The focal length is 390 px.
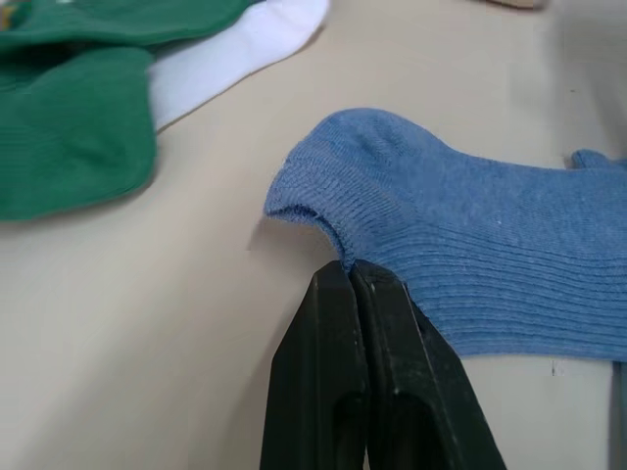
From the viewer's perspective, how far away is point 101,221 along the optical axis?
0.434 ft

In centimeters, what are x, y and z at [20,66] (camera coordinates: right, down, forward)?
(-11.4, -6.4, 15.1)

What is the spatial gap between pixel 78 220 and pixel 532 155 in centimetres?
18.2

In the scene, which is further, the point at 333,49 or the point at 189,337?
the point at 333,49

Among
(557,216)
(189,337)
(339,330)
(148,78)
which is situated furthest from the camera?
(148,78)

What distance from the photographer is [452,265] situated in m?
0.118

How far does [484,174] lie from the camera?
14.7 centimetres

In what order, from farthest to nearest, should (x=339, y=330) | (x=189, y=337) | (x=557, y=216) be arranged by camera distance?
(x=557, y=216), (x=189, y=337), (x=339, y=330)

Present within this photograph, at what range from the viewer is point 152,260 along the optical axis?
12.4 centimetres

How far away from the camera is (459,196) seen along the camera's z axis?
137mm

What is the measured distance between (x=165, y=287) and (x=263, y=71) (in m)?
0.123

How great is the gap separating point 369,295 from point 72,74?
0.473 ft

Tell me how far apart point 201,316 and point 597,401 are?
113 millimetres

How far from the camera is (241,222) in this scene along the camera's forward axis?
0.436 feet

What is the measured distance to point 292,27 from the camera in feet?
0.675

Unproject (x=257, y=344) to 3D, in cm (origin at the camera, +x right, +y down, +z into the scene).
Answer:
(-1.5, 3.1, 10.8)

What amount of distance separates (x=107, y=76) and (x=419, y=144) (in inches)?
4.94

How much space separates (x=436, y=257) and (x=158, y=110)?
12.7 centimetres

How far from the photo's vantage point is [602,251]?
0.130 m

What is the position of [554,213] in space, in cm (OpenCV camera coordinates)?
(8.6, -0.6, 13.8)

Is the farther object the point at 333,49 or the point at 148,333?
the point at 333,49

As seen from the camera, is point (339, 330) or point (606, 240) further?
point (606, 240)

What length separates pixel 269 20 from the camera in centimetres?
20.5
